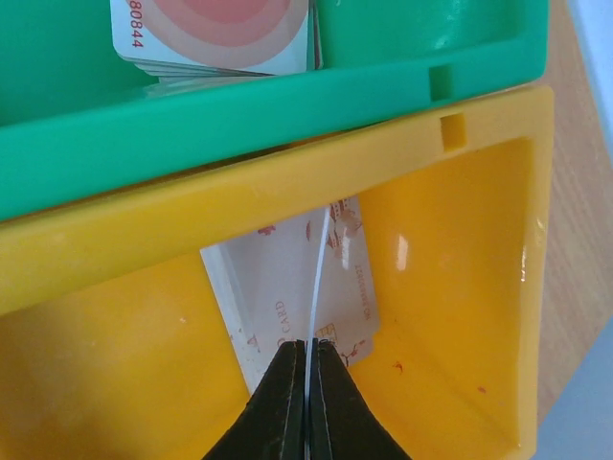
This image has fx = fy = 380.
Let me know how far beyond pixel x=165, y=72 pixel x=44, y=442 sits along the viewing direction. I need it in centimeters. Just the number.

2.2

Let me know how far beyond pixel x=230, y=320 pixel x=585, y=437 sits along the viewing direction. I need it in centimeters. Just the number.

17.2

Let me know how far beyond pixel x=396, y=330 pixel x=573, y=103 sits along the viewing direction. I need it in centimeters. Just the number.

7.8

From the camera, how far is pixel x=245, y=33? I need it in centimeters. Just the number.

10.3

